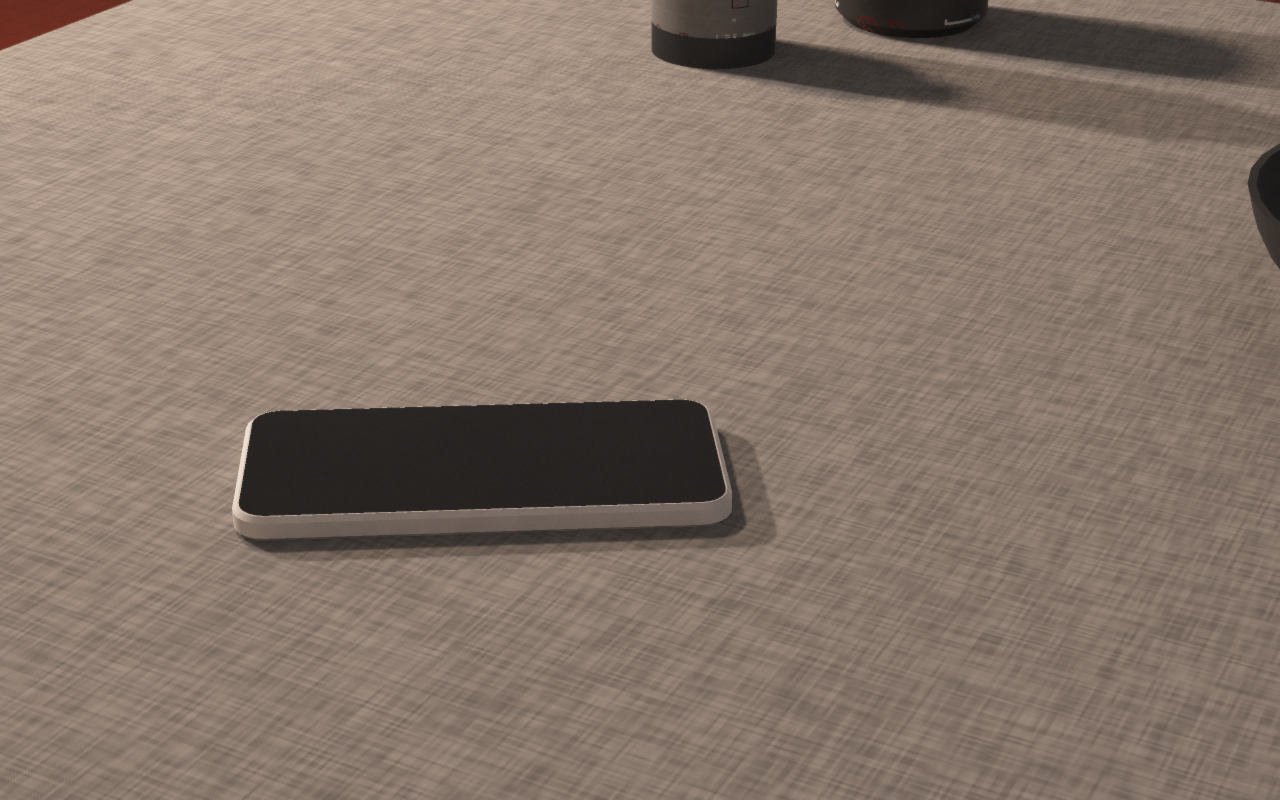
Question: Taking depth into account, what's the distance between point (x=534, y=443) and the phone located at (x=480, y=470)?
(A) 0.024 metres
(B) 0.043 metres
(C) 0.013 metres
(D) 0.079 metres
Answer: (A)

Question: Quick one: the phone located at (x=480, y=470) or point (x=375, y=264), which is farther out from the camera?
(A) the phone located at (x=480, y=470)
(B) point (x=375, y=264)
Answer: (B)

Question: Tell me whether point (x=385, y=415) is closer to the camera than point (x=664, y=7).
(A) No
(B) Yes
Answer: (B)

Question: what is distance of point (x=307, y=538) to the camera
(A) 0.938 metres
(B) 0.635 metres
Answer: (B)

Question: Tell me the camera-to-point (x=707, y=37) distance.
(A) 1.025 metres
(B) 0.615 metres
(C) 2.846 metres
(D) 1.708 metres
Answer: (A)

